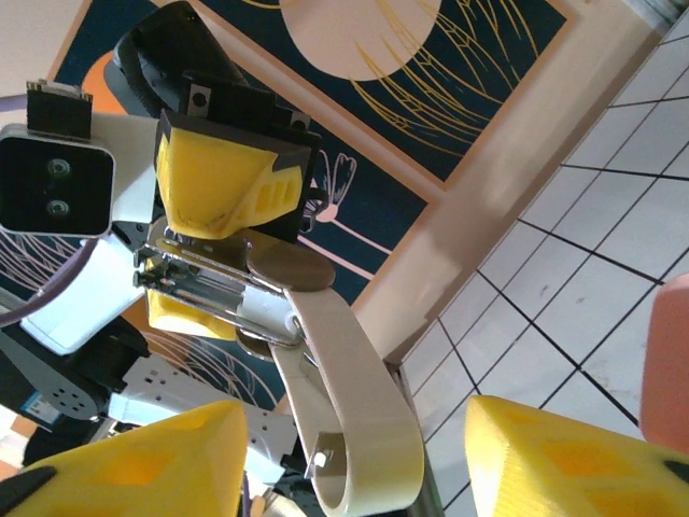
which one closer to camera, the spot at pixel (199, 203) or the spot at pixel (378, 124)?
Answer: The spot at pixel (199, 203) is in front.
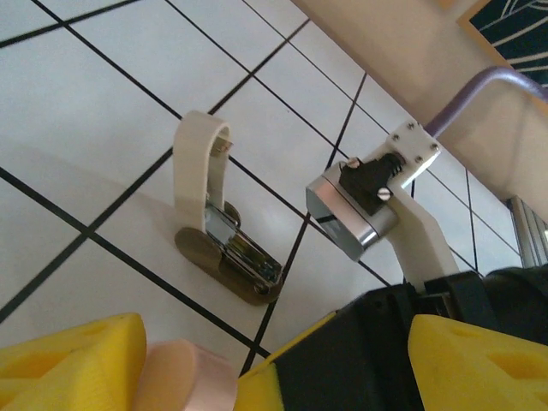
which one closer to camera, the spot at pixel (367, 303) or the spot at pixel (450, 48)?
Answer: The spot at pixel (367, 303) is in front.
